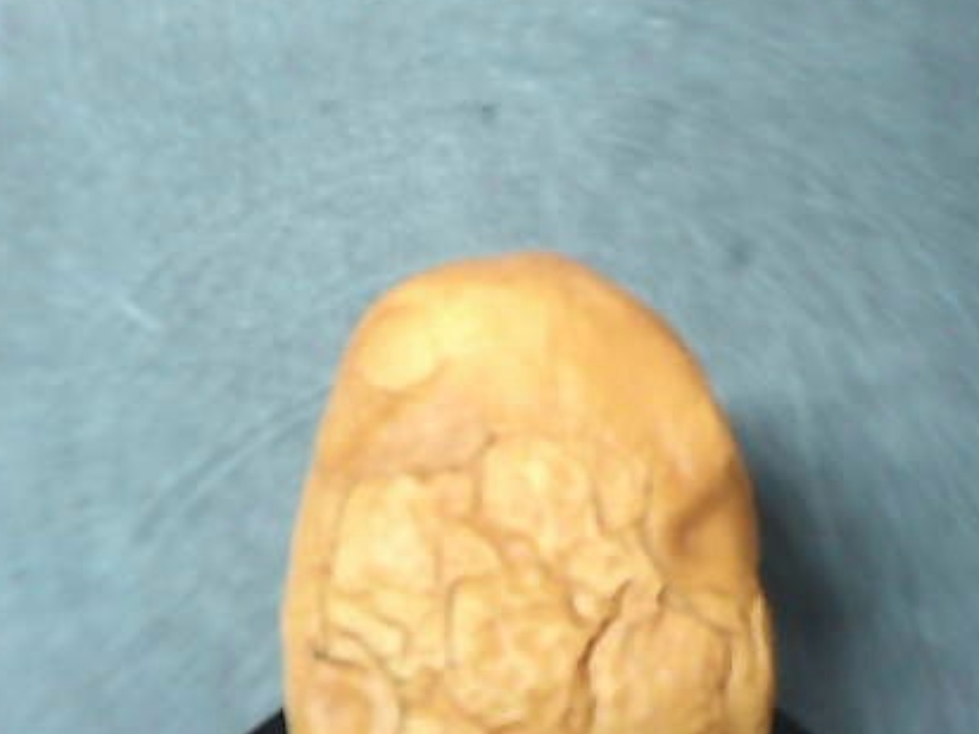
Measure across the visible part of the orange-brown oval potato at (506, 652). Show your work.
Real size ≈ 4.6 cm
Edge pixels: (286, 652), (768, 652)
Apparent size = 768 - 286 = 482 px
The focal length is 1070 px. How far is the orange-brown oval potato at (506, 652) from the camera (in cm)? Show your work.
Distance from the camera = focal length · real size / apparent size = 1070 · 4.6 / 482 = 10.2 cm
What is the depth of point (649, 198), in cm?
18.1
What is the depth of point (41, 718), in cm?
16.9
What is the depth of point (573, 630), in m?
0.095
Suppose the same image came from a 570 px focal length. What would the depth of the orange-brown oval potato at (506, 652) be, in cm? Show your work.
Distance from the camera = focal length · real size / apparent size = 570 · 4.6 / 482 = 5.4 cm
